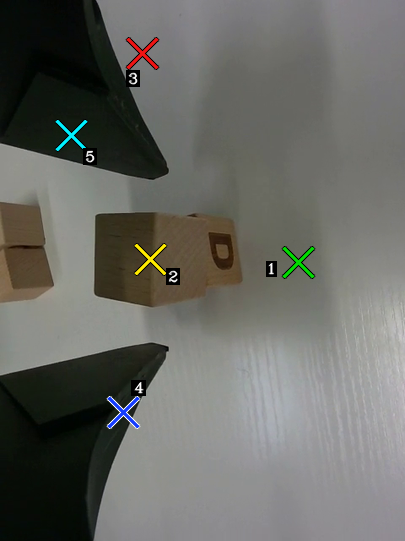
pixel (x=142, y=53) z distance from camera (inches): 7.1
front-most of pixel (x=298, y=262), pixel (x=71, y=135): pixel (x=71, y=135)
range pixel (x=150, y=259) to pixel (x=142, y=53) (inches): 5.5
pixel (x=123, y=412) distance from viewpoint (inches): 3.6
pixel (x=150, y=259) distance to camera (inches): 4.1
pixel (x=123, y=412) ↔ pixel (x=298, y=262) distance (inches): 3.4
